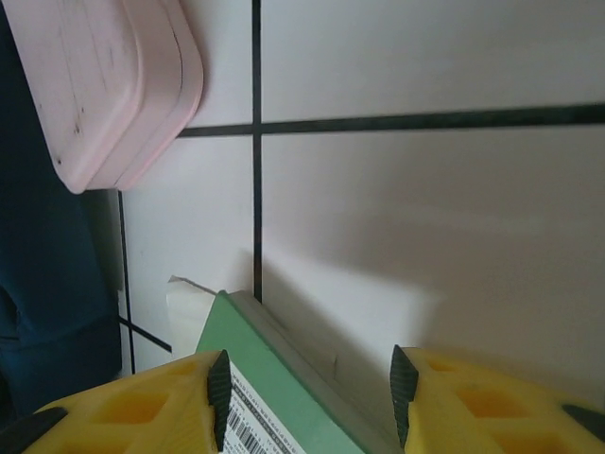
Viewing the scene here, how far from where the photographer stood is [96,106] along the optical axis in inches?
5.13

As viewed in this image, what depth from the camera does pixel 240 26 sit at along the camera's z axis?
121 millimetres

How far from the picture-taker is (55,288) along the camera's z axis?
0.170 m

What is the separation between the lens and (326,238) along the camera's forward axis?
112mm

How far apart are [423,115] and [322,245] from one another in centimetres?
4.6

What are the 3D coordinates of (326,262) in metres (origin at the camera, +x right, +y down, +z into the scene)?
(0.007, 0.009, 0.113)

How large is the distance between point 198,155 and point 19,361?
135 millimetres

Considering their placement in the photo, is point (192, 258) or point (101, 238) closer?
point (192, 258)

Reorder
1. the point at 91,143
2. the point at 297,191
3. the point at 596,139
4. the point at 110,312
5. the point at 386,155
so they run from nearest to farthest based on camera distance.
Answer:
the point at 596,139 → the point at 386,155 → the point at 297,191 → the point at 91,143 → the point at 110,312

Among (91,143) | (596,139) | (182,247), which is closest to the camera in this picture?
(596,139)

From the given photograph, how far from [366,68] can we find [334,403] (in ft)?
0.300

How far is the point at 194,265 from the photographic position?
0.156 metres

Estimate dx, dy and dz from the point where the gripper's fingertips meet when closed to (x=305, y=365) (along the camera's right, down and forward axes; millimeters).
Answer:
(-1, 7, 20)

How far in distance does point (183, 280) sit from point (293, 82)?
9.7cm

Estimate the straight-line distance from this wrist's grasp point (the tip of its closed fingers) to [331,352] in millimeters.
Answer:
25

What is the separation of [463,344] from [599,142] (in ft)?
0.170

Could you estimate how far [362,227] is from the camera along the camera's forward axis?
103 millimetres

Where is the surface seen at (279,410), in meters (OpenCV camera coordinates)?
(-0.007, 0.055, 0.113)

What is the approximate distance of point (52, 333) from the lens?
0.569ft

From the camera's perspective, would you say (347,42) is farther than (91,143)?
No

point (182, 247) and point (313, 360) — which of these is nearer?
point (313, 360)

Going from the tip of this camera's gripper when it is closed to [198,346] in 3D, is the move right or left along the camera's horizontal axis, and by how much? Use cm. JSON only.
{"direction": "left", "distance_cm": 4.0}

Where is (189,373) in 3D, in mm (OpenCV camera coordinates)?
(-23, 29, 76)

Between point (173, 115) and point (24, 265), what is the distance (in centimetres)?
9.5

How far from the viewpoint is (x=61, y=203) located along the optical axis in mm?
172

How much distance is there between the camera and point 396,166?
9.5 cm

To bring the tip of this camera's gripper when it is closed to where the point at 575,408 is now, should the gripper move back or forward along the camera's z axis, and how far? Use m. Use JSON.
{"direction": "back", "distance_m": 0.032}
